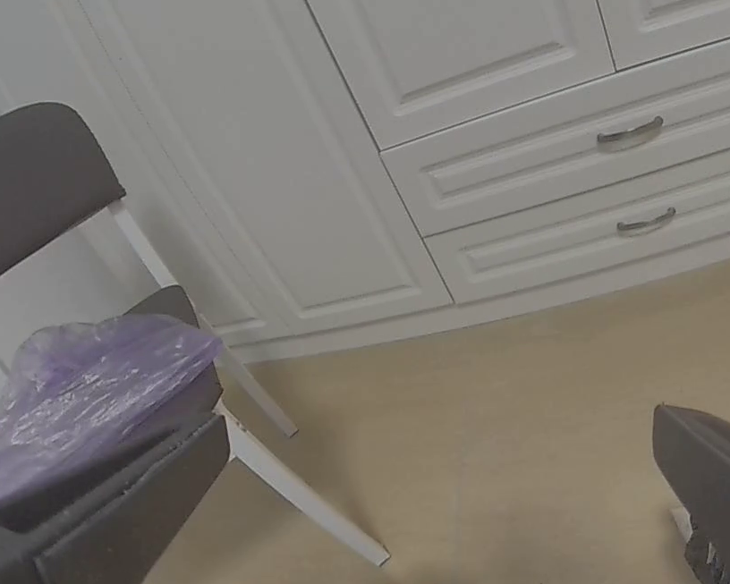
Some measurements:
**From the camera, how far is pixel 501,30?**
22.3in

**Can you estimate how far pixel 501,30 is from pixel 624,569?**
29.7in

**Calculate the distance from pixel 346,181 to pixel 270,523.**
25.4in

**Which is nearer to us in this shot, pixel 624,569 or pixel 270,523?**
pixel 624,569

